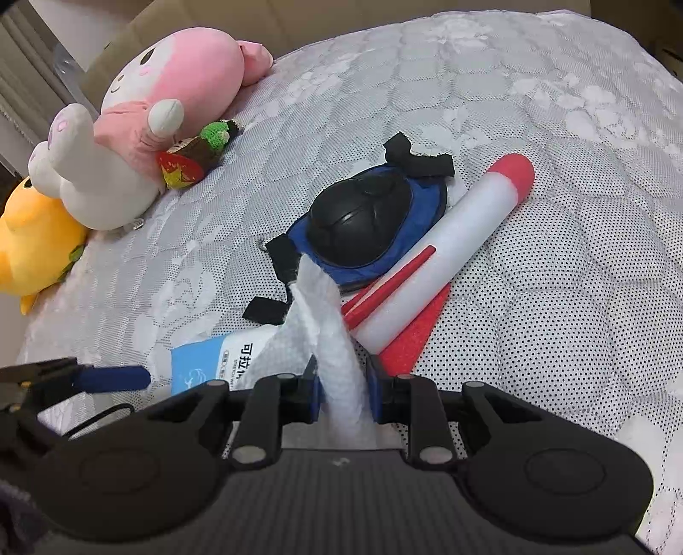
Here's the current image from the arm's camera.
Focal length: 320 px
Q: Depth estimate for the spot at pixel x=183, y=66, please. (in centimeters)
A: 32.7 centimeters
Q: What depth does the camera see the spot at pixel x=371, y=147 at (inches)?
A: 10.7 inches
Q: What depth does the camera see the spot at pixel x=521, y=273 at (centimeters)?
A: 17.0 centimeters
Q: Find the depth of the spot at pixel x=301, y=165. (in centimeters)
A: 30.1 centimeters
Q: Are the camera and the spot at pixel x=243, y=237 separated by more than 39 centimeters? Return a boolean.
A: False
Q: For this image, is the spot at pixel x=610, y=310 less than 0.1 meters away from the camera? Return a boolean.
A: False
